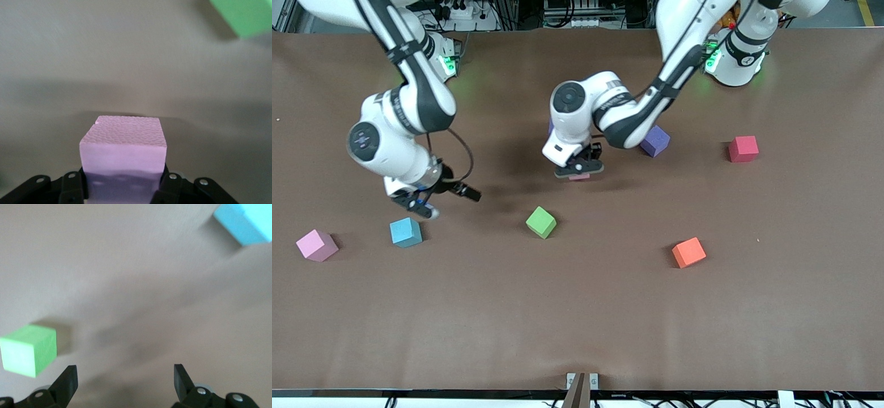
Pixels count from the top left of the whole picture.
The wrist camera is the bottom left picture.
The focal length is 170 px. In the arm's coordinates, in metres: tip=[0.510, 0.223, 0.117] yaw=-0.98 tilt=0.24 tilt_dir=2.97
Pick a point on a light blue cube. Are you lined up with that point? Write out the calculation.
Light blue cube: at (246, 223)
Going straight down, the gripper lands at: (142, 321)
Offset right in the image: about 0.120 m
Offset up in the image: about 0.139 m
Image right, in the arm's axes = (cos(yaw), sin(yaw)) = (cos(-0.98), sin(-0.98)) = (0.557, -0.830)
Image up, in the arm's axes = (-sin(yaw), cos(yaw)) = (0.830, 0.557)
Move = offset right * image right + offset up * image up = 0.120 * (0.557, -0.830) + 0.139 * (0.830, 0.557) = (0.182, -0.022) m
New position = tip + move = (0.510, 0.223) + (0.182, -0.022) = (0.692, 0.201) m
Distance to move = sqrt(0.182^2 + (-0.022)^2) = 0.183 m
Lined up (within 0.02 m)? 0.183 >= 0.02, so no
